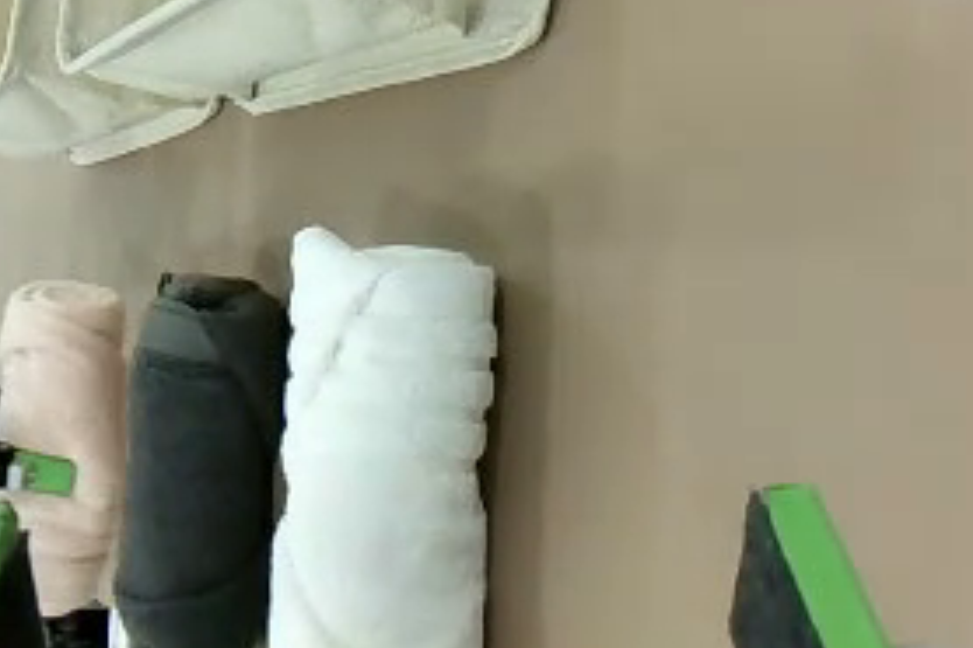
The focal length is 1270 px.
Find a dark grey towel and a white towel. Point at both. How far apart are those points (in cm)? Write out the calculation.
Dark grey towel: pixel (208, 383), depth ≈ 61.4 cm
White towel: pixel (393, 341), depth ≈ 47.3 cm
Gap in the image plane ≈ 10.0 cm
Depth gap = 61.4 - 47.3 = 14.1 cm
Total distance = sqrt(gap in the image plane^2 + depth gap^2) = sqrt(10.0^2 + 14.1^2) = 17.3 cm
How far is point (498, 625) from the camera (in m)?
0.488
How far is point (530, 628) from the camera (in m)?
0.472
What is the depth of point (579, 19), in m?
0.497
